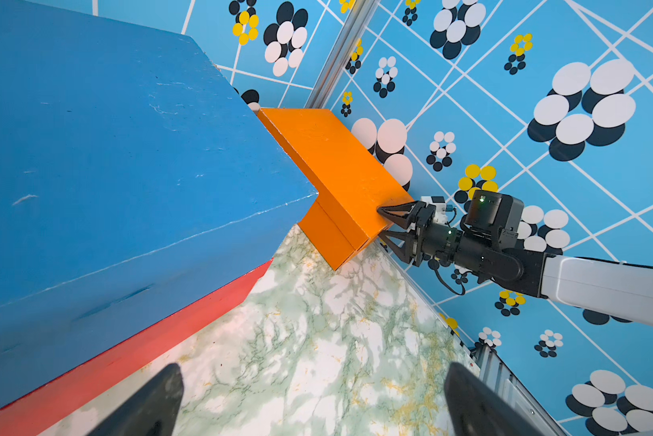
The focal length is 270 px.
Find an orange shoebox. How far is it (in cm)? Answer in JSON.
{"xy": [342, 223], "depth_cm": 50.5}
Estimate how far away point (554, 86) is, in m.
0.474
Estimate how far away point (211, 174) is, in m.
0.213
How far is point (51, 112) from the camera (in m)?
0.173
